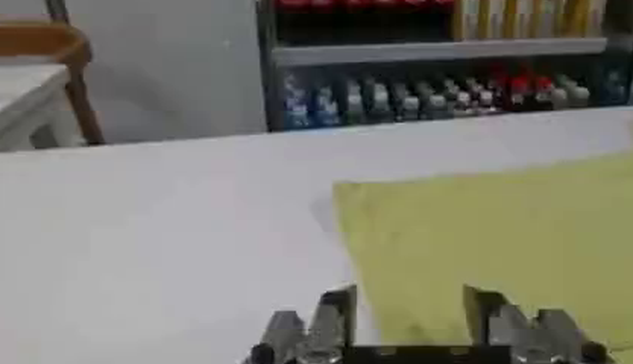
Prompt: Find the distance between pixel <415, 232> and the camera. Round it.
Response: approx. 14 inches

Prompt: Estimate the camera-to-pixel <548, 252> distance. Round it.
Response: approx. 13 inches

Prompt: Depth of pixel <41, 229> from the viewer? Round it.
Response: approx. 15 inches

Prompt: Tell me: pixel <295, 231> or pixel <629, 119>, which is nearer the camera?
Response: pixel <295, 231>

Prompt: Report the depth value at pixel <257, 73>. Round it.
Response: approx. 70 inches

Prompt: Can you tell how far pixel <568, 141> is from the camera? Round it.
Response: approx. 19 inches

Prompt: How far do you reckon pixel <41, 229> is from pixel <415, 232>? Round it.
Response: approx. 11 inches

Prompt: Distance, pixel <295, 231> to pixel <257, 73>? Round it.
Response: approx. 58 inches

